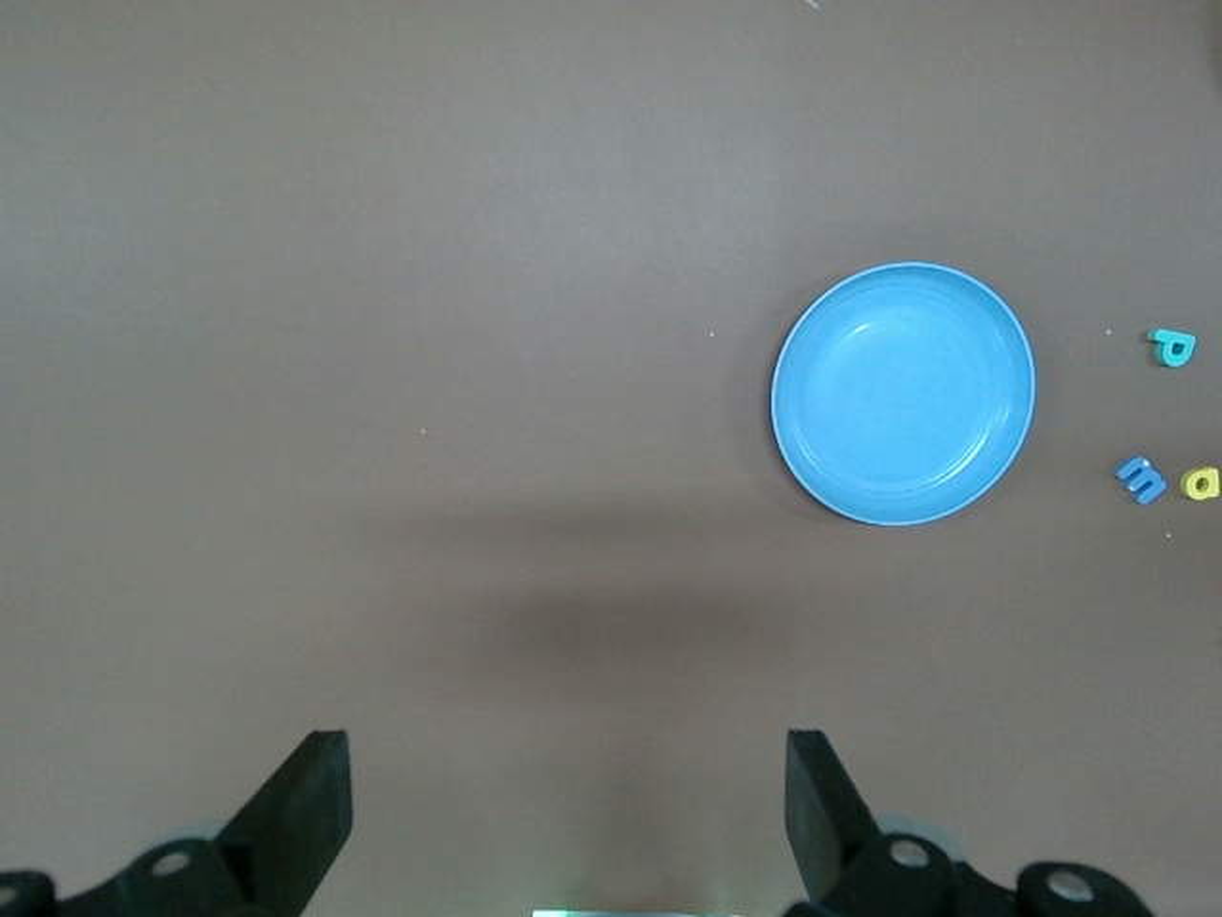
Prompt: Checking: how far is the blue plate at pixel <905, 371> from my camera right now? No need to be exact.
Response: 567 mm or so.

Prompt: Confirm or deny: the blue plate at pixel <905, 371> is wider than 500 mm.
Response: No

